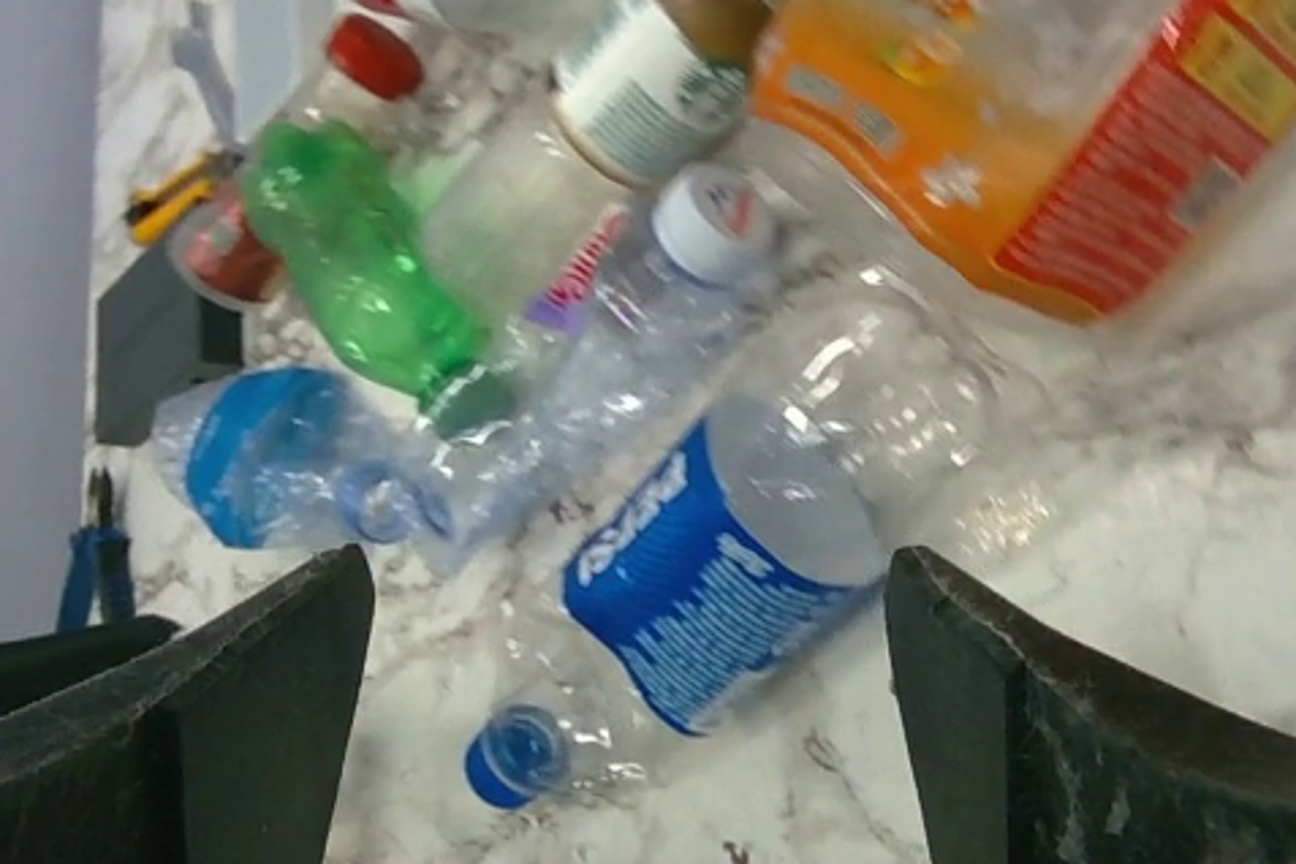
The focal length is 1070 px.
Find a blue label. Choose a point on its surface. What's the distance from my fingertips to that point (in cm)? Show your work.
Where the fingertips would meet: at (624, 577), depth ≈ 14.9 cm
Blue label: at (672, 585), depth ≈ 28.1 cm
Ahead = object depth − fingertip depth = 28.1 − 14.9 = 13.2 cm
Right of the fingertips ≈ 0.7 cm
Down from the fingertips ≈ 1.9 cm
Straight-line distance = √(ahead² + right² + down²) = √(13.2² + 0.7² + 1.9²) = 13.4 cm
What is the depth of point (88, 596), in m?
0.71
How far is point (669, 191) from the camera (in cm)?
30.5
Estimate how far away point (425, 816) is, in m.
0.43
